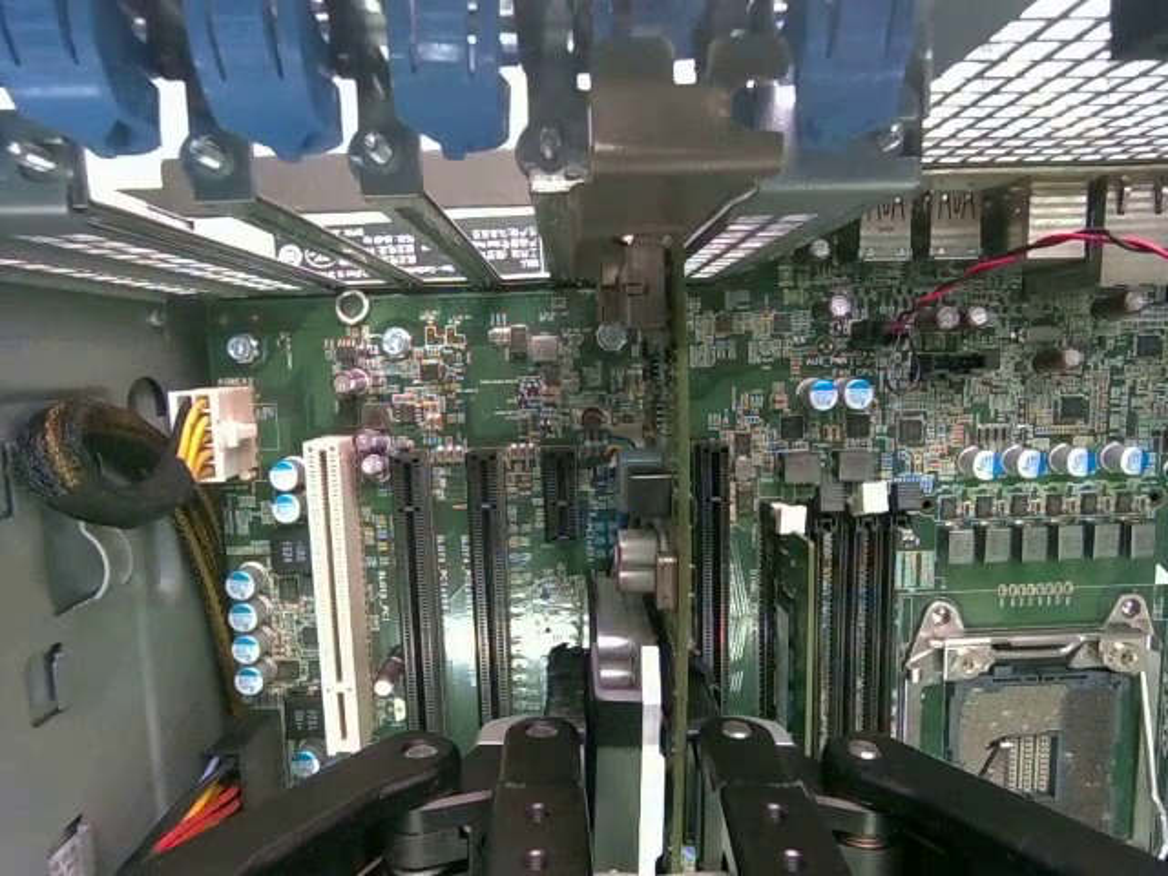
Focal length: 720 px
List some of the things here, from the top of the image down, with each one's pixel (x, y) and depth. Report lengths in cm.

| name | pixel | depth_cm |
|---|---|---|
| blue plastic clip | [851, 57] | 7.1 |
| blue plastic clip | [77, 70] | 7.2 |
| blue plastic clip | [265, 77] | 7.1 |
| blue plastic clip | [449, 88] | 7.4 |
| blue silver capacitor | [856, 393] | 18.9 |
| blue silver capacitor | [822, 395] | 18.9 |
| white power connector | [232, 429] | 18.0 |
| black RAM module slot | [710, 460] | 19.5 |
| black RAM module slot | [557, 464] | 19.4 |
| black RAM module slot | [484, 469] | 19.6 |
| blue silver capacitor | [287, 508] | 19.2 |
| black RAM module slot | [413, 524] | 19.8 |
| green computer motherboard | [951, 544] | 19.8 |
| white PCI slot | [338, 570] | 19.1 |
| blue silver capacitor | [249, 579] | 19.3 |
| blue silver capacitor | [243, 617] | 19.3 |
| blue silver capacitor | [247, 648] | 19.4 |
| blue silver capacitor | [249, 681] | 19.5 |
| blue silver capacitor | [309, 758] | 20.0 |

